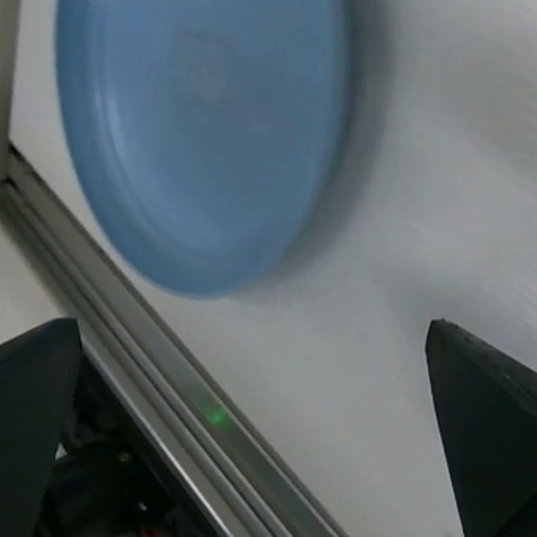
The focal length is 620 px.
For the fingertips to be even with the metal rail, the arm must advance 2.8 cm.
The range from the camera to the light blue plate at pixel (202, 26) is 27.4 cm.
From the hand's current position, the light blue plate is to the left.
